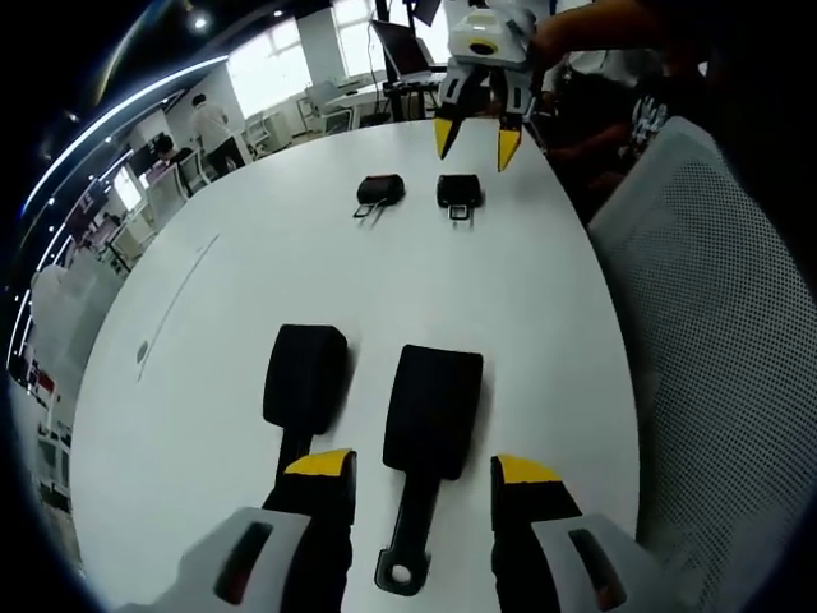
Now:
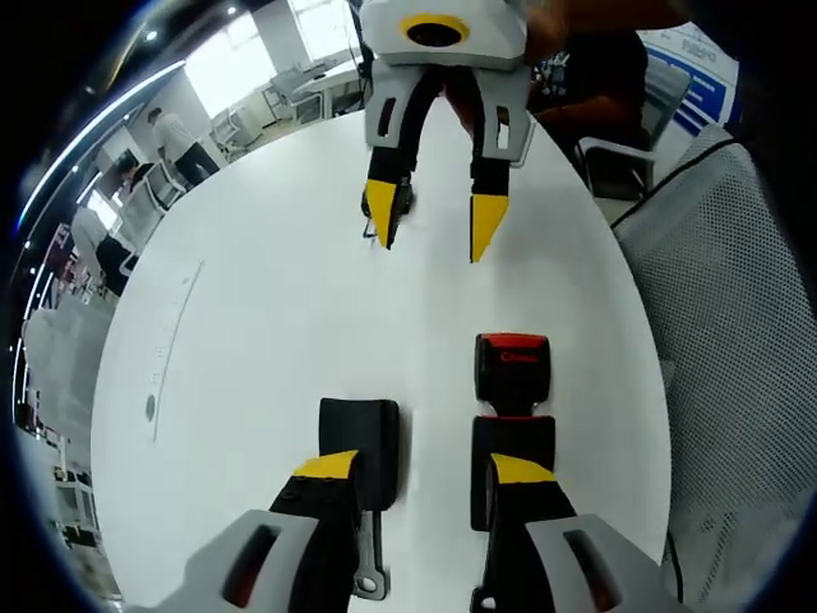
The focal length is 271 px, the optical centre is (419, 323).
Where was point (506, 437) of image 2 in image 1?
[434, 365]
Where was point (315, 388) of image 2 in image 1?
hidden
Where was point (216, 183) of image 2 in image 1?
[240, 174]
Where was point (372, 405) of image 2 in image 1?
[325, 329]
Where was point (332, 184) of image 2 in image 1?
[340, 180]
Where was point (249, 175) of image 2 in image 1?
[272, 169]
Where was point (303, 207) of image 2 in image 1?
[312, 196]
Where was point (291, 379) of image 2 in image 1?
[270, 321]
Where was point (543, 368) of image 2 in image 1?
moved
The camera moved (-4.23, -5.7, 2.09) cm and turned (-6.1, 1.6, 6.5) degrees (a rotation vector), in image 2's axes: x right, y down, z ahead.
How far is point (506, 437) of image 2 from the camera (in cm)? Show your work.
Same point in image 1: (434, 365)
Lens distortion: too large to triangulate
Depth by eye ≈ 13.6 cm
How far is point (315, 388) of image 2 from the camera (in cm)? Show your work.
Same point in image 1: hidden, so can't triangulate
Depth by eye ≈ 20.0 cm
